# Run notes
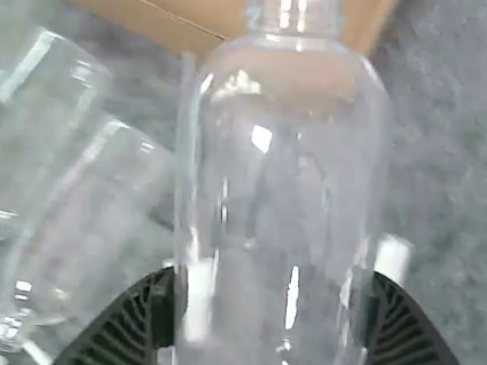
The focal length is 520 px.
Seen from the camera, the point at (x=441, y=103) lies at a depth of 29.1cm.
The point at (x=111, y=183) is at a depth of 27.4cm.
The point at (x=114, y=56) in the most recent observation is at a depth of 28.3cm.
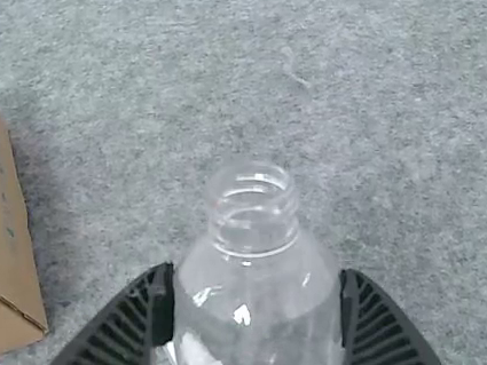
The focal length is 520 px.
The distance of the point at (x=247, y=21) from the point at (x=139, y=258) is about 23.8cm.
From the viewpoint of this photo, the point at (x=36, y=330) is 27.2cm away.
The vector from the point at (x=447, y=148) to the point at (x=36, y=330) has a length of 27.5cm.
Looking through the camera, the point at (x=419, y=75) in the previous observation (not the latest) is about 29.3cm away.
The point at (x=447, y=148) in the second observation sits 34.5cm from the camera.
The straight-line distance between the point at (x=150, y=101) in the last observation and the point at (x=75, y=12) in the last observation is 13.9cm.
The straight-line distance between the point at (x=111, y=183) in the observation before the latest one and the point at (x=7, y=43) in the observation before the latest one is 9.0cm.
